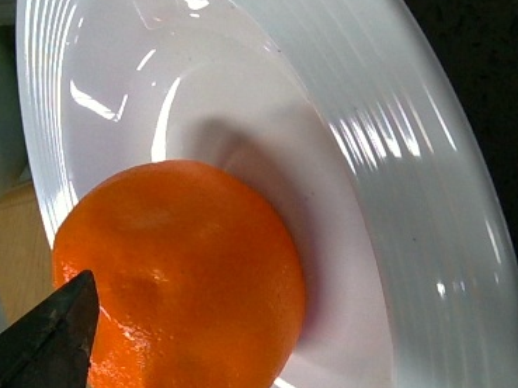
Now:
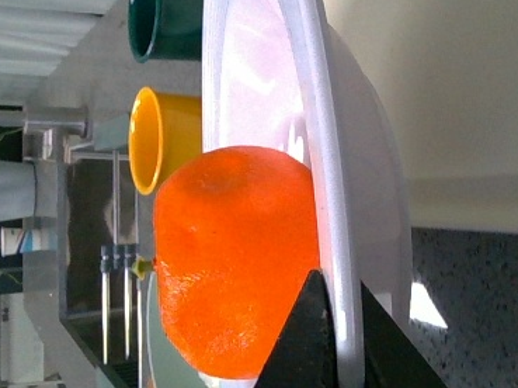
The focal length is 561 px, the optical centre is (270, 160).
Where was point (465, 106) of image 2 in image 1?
out of view
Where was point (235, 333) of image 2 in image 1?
moved
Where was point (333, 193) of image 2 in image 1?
moved
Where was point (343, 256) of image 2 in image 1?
moved
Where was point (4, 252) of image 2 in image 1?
out of view
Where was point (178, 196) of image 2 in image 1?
moved
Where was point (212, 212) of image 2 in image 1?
moved
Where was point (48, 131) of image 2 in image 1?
out of view
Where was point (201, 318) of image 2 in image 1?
moved
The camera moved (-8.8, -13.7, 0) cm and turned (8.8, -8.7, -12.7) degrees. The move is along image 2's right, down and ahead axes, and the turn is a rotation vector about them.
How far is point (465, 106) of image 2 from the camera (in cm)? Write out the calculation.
Match in image 1: out of view, so can't triangulate
Estimated depth ~ 22.3 cm
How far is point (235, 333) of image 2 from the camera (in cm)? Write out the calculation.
Match in image 1: it moved, so can't triangulate
Estimated depth ~ 14.2 cm
